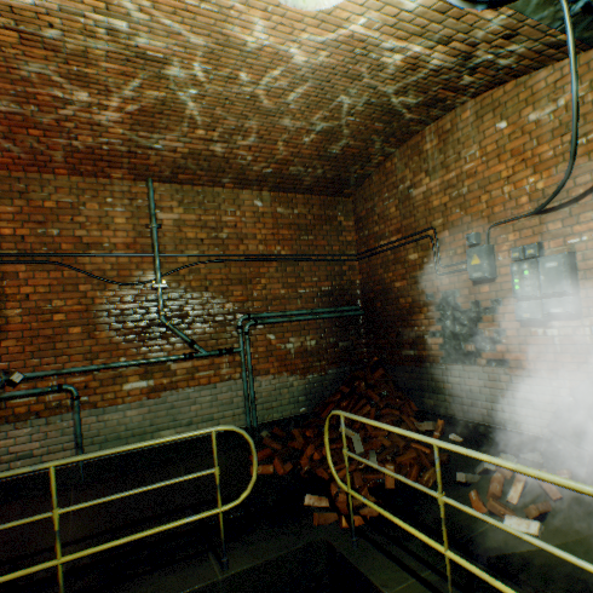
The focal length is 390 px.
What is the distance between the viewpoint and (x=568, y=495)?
3.41 m

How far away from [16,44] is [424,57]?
11.8 feet

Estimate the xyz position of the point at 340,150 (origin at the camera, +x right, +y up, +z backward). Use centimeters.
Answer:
(68, 216, -583)

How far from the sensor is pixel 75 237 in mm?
5396

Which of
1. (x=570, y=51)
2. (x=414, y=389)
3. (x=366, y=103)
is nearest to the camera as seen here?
(x=570, y=51)

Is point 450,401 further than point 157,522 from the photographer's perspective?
Yes

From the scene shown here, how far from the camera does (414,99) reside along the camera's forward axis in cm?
468

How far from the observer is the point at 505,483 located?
3912mm

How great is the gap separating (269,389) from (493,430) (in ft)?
10.9

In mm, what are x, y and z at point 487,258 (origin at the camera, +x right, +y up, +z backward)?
(2250, 444, -4415)

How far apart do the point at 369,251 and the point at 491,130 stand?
2.74m

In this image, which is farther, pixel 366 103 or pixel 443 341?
pixel 443 341

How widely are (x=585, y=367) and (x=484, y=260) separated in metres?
1.53

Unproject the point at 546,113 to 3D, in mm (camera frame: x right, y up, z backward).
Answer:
(2583, 1885, -3884)

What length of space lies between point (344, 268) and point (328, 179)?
5.12 feet

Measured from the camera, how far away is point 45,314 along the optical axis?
516 centimetres

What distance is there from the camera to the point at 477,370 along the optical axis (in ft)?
15.7

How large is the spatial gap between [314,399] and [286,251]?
2.58 m

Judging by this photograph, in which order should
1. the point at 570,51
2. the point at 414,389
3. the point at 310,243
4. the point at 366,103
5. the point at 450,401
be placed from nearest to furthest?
the point at 570,51
the point at 366,103
the point at 450,401
the point at 414,389
the point at 310,243

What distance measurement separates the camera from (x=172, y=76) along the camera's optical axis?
4052 mm

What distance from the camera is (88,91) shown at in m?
4.19

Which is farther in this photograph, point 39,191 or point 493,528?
point 39,191

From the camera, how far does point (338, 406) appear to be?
251 inches
